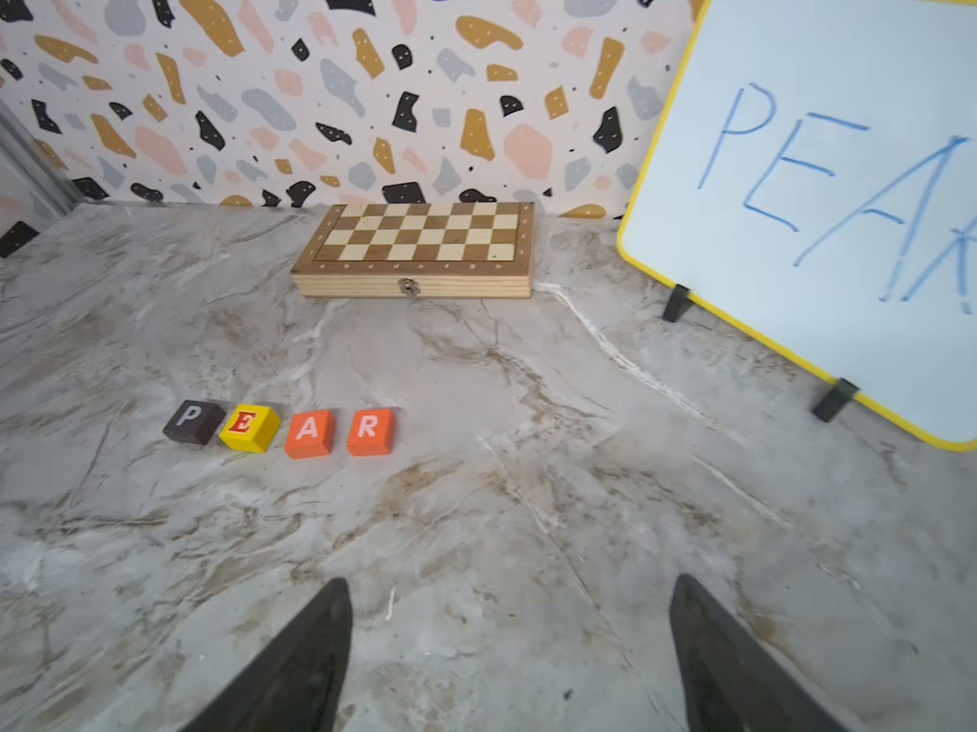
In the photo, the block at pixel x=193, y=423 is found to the left of the gripper.
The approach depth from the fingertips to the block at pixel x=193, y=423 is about 8.1 in.
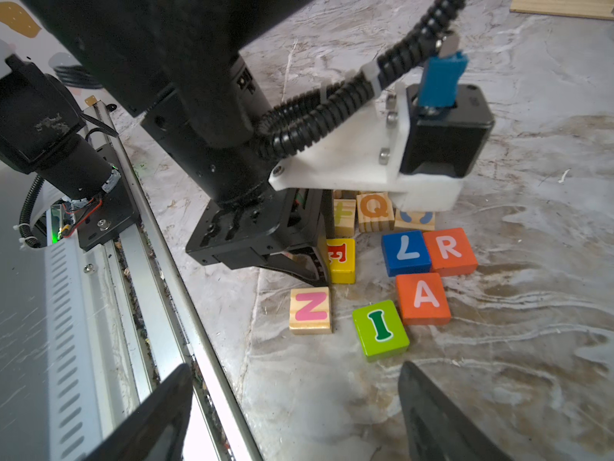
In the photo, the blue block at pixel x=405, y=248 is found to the right of the gripper.
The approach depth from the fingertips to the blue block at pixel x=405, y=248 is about 4.3 in.
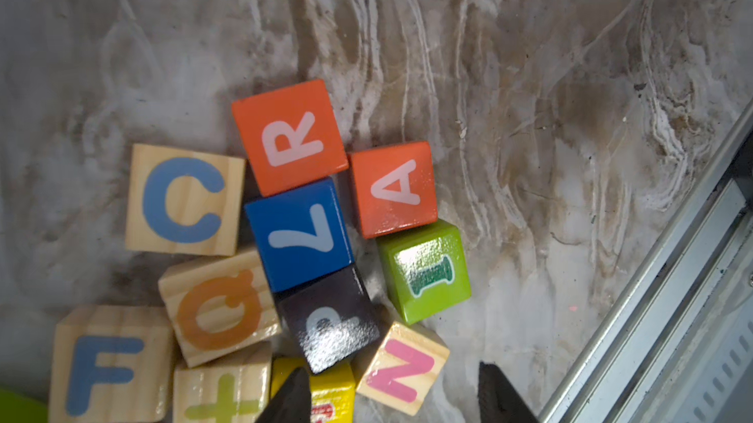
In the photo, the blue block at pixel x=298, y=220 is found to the left of the gripper.
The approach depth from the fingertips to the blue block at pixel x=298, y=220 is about 1.4 in.
